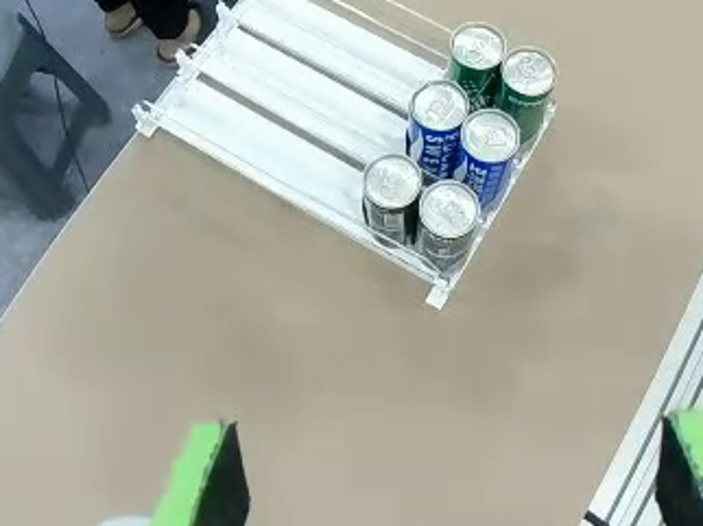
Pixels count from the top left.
- which nearer pixel (385, 212) vs pixel (686, 118): pixel (385, 212)
- range to pixel (444, 433) (m): 0.73
- pixel (505, 328) distance from lens (m): 0.75
